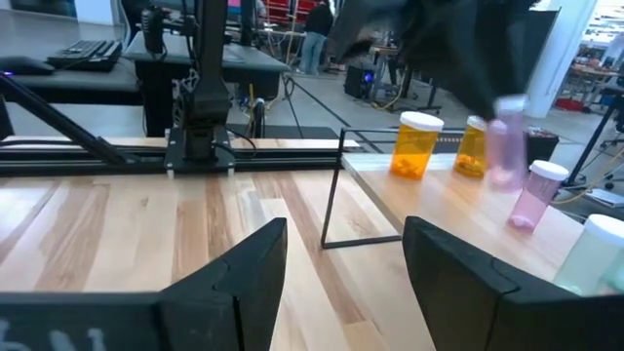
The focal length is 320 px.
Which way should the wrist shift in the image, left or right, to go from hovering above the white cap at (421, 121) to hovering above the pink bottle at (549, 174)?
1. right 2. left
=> 1
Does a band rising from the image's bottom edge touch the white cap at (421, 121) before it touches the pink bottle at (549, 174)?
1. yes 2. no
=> 2
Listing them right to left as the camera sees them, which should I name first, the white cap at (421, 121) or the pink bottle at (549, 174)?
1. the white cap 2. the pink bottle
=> 2
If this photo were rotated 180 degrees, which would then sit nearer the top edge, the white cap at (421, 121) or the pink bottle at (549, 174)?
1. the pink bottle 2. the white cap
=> 1
